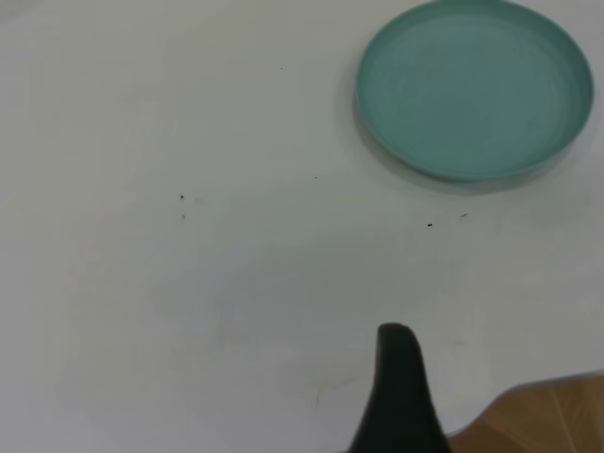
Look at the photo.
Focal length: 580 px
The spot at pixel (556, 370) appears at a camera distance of 0.415 m.
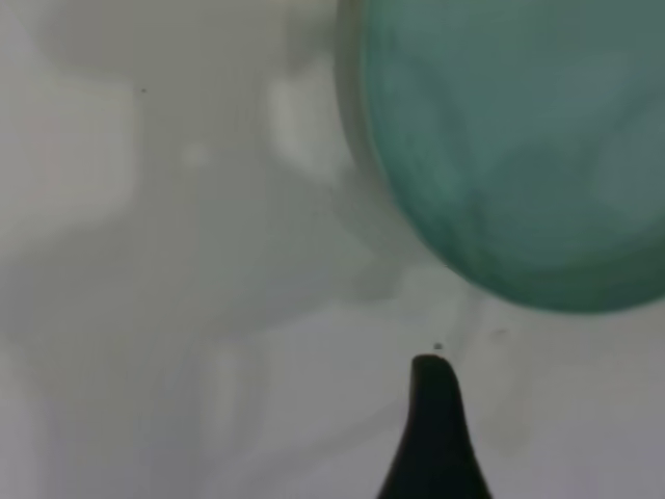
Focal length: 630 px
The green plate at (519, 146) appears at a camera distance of 0.265 m.
